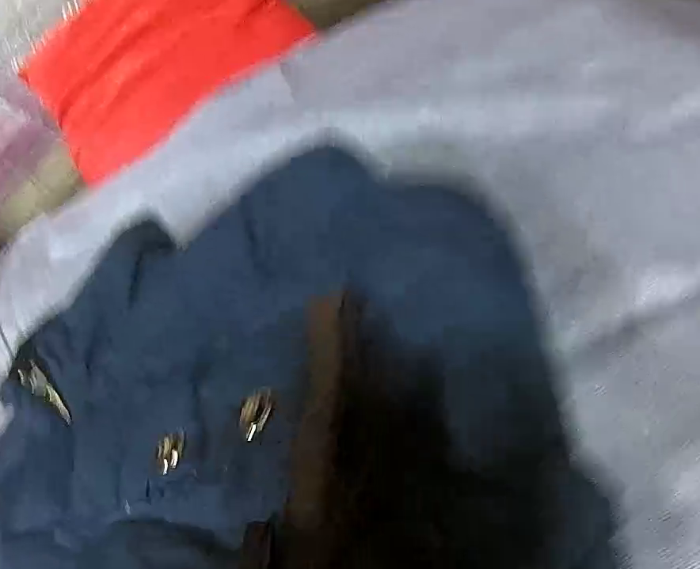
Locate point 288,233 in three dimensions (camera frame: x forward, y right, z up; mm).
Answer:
(210, -26, 22)

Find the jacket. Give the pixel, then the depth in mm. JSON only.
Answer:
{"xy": [149, 485], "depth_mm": 173}

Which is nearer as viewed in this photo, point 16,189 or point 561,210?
point 561,210

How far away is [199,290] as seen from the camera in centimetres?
23.0

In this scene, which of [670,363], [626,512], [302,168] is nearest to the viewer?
[626,512]

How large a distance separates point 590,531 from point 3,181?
99.2cm

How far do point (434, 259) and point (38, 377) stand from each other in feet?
0.85

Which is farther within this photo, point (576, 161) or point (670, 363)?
point (576, 161)

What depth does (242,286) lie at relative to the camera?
0.22 metres

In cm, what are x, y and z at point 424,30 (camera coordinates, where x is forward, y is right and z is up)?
(35.9, 6.4, 21.3)

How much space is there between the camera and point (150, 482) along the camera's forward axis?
17.3 cm

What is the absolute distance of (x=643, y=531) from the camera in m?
0.10

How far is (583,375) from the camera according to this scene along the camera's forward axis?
5.55 inches

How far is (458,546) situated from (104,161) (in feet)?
2.14

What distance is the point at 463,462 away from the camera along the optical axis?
0.12 meters

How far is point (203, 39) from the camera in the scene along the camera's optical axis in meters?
0.54

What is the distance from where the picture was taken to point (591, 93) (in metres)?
0.22

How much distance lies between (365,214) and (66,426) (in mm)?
210
